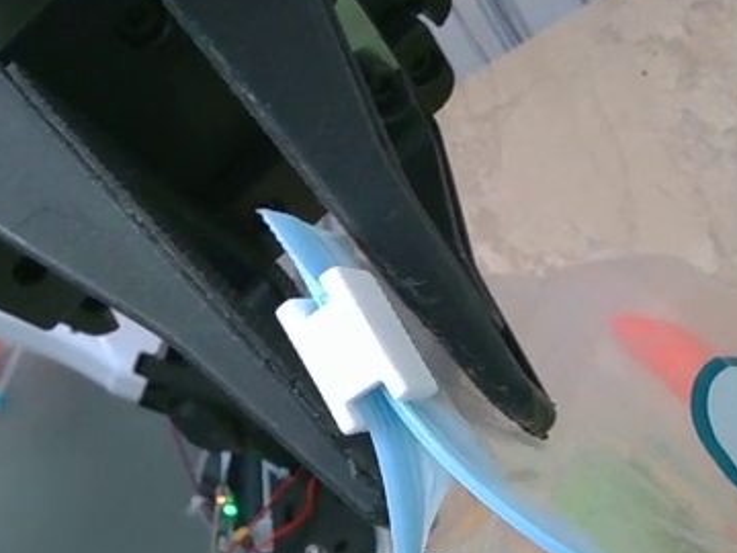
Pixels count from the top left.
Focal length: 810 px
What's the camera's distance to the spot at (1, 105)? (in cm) 10.7 centimetres.
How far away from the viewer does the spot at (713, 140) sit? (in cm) 48.8 centimetres.
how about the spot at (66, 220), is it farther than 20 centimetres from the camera No.
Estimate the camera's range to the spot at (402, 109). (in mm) 139 millimetres.
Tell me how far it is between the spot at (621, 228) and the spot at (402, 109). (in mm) 384 millimetres.
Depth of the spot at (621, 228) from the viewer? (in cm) 49.3 centimetres.
